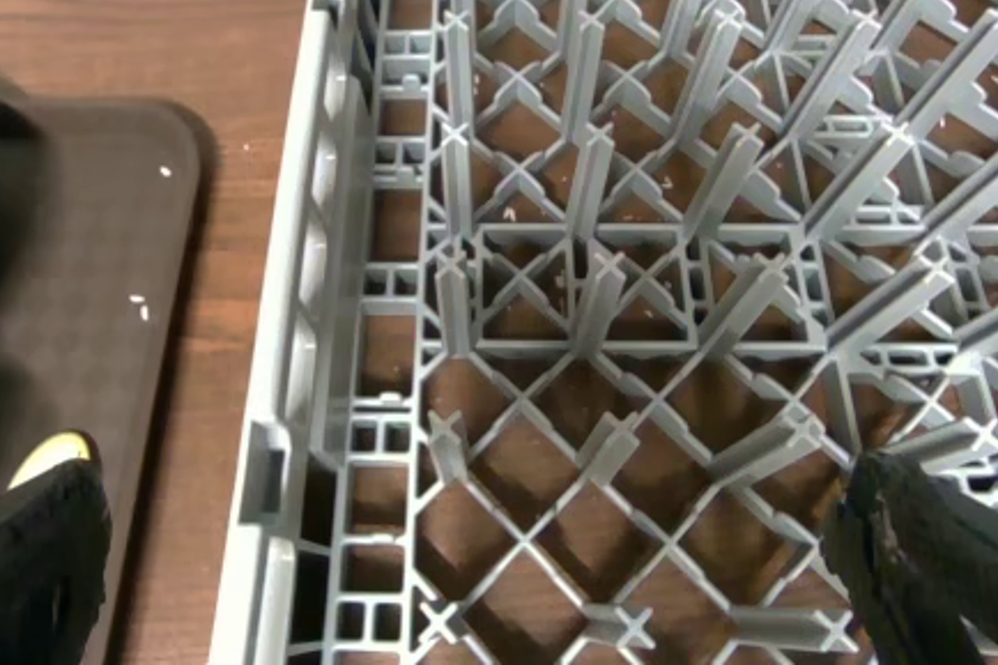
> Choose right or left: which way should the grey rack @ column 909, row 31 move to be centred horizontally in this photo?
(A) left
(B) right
A
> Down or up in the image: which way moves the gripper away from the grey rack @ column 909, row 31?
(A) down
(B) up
A
